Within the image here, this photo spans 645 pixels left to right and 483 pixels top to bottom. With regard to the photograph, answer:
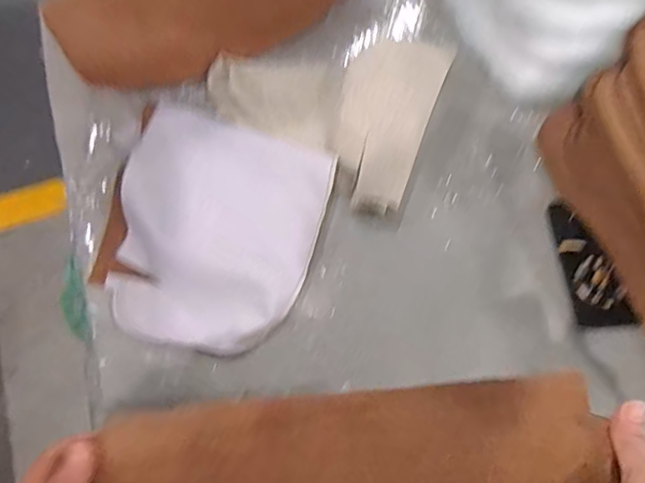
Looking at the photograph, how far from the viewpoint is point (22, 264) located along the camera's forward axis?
1514 millimetres

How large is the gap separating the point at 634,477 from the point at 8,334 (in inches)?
58.78

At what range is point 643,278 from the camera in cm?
58.5

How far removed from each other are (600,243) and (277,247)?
0.392 metres

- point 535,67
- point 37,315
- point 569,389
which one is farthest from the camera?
point 37,315

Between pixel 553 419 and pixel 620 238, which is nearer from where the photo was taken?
pixel 553 419

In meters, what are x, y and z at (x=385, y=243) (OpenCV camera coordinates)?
(0.080, 0.002, 0.664)

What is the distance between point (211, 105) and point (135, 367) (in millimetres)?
381

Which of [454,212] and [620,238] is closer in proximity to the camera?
[620,238]

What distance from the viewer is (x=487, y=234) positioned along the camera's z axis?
0.666 m

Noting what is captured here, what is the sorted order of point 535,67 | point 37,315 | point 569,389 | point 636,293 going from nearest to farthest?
point 569,389 → point 636,293 → point 535,67 → point 37,315

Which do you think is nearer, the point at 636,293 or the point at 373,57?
the point at 636,293

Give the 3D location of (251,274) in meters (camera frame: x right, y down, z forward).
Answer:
(-0.086, 0.041, 0.646)

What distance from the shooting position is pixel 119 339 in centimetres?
63.9

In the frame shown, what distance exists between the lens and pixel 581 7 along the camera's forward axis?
0.608m

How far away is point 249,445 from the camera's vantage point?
0.397 meters

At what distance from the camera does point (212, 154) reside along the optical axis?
26.51 inches

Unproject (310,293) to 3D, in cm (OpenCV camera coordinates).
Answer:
(-1.4, 6.3, 64.3)

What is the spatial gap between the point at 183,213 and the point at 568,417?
1.566 ft

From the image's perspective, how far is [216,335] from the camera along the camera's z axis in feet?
2.057

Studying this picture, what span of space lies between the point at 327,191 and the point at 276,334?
0.621ft

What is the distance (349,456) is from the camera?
0.404 m

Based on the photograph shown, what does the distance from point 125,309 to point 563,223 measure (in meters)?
0.552
